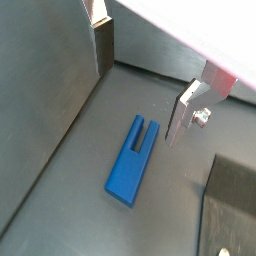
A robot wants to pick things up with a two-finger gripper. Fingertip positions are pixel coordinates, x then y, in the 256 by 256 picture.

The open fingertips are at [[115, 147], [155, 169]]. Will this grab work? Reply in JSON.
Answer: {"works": true}

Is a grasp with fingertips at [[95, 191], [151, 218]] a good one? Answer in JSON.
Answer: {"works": false, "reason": "off_balance"}

